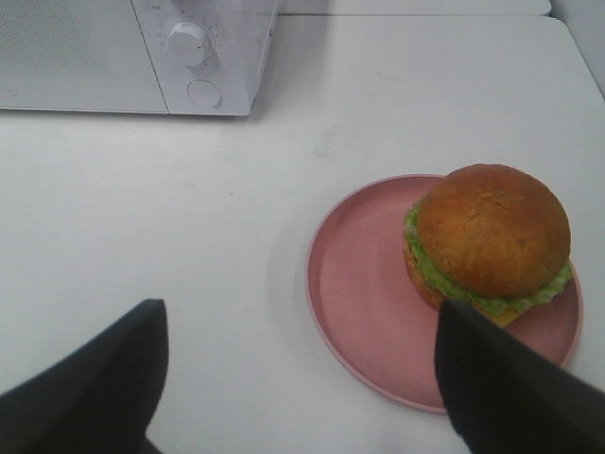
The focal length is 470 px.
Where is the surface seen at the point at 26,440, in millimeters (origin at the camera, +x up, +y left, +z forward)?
(-30, 35, 61)

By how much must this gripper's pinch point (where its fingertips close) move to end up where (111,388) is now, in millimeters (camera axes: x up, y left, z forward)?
(-1, 35, -35)

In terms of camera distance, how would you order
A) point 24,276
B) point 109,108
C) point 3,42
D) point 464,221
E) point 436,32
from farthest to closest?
point 436,32 > point 109,108 > point 3,42 > point 24,276 > point 464,221

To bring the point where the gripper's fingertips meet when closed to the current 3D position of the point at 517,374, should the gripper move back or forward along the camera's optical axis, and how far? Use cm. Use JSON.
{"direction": "back", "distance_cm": 3.7}

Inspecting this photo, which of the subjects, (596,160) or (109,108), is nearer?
(596,160)

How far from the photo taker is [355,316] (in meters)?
0.38

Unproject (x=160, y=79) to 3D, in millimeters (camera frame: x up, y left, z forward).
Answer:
(135, 150, 499)

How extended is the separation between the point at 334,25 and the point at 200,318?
46.7 cm

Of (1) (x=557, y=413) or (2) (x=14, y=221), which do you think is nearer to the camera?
(1) (x=557, y=413)

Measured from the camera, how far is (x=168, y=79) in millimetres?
498

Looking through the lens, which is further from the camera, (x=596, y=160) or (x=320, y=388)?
(x=596, y=160)

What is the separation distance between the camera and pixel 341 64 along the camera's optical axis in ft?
2.00

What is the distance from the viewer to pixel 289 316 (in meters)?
0.39

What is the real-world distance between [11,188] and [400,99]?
43.4cm

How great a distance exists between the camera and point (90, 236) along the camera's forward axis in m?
0.45

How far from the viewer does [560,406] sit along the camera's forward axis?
73mm

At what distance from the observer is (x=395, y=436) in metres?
0.32

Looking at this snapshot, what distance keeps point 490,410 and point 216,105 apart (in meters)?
0.47

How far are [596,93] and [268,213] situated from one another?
410mm

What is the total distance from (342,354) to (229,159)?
24.6 cm

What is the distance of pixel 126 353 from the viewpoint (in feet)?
0.30

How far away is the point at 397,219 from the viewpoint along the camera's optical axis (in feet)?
1.43

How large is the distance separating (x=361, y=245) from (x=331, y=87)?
243mm

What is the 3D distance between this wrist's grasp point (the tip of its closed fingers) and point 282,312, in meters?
0.27

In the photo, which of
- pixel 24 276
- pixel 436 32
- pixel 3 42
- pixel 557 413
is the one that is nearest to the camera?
pixel 557 413

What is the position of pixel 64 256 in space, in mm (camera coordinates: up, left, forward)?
(-44, 217, 433)

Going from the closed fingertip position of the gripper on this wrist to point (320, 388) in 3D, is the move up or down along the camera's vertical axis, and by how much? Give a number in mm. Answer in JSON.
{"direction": "down", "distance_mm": 100}
